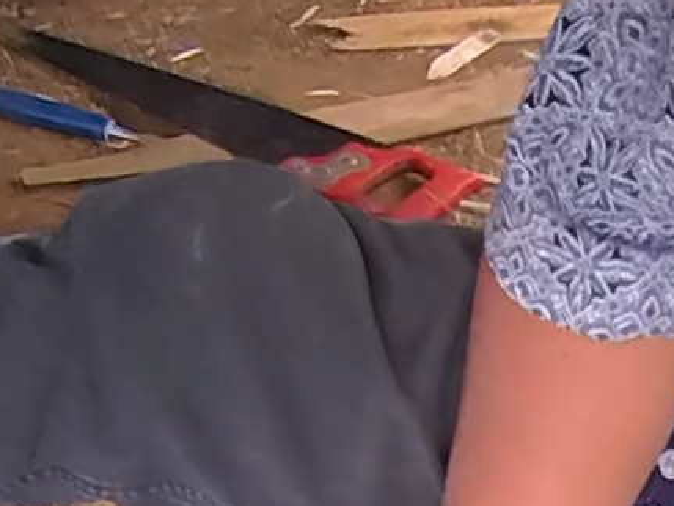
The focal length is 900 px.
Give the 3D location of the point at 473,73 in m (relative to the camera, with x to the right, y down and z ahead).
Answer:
(0.137, -0.180, 0.896)

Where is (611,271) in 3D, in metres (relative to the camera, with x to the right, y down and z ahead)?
(0.092, 0.006, 0.302)

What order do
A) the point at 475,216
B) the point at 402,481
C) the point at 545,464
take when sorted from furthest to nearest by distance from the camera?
the point at 475,216
the point at 402,481
the point at 545,464

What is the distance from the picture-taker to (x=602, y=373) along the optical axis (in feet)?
1.047

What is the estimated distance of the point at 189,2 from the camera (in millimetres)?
952

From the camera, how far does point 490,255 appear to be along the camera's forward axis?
337mm

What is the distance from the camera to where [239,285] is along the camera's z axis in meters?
0.403

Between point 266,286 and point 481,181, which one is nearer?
point 266,286

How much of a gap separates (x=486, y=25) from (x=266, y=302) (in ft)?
2.124

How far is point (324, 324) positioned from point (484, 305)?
80 millimetres

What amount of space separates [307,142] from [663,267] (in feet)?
1.632

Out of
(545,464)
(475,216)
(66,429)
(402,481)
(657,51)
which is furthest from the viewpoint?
(475,216)

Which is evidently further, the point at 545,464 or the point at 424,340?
the point at 424,340

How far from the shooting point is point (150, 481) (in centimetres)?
42.2

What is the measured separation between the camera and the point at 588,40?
290 mm

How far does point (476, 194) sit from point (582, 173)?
1.469ft

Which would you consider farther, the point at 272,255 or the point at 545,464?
the point at 272,255

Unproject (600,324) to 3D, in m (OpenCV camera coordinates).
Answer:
(0.091, 0.025, 0.313)

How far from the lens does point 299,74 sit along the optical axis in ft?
2.888

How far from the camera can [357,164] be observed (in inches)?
29.49

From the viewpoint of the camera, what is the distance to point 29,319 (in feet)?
1.355

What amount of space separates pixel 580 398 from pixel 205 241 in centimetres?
18.6

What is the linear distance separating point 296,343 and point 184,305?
0.054m
